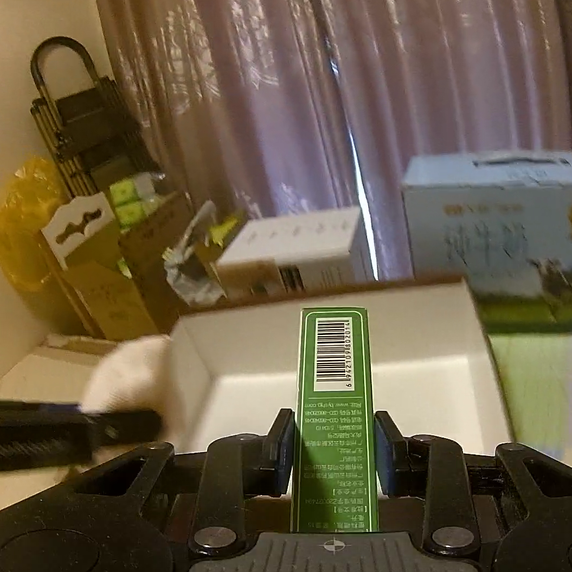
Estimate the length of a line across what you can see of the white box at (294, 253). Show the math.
Physical size ≈ 19.8 cm
Endpoints: (215, 264), (367, 244)
Size in pixels = √((367 - 215)² + (264 - 244)²) = 153 px
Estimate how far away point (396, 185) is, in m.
1.399
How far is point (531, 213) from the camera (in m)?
0.374
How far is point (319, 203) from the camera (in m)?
1.546
